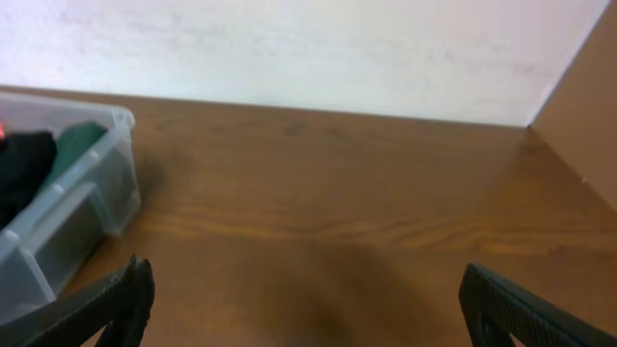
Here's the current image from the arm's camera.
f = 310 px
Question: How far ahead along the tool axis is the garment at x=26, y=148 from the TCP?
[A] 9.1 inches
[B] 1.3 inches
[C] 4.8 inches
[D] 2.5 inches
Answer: A

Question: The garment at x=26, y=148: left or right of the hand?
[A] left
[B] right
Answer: A

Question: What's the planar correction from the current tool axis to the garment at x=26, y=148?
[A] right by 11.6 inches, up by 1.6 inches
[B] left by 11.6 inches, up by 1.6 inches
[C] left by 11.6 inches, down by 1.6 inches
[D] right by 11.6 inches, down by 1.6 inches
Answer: C

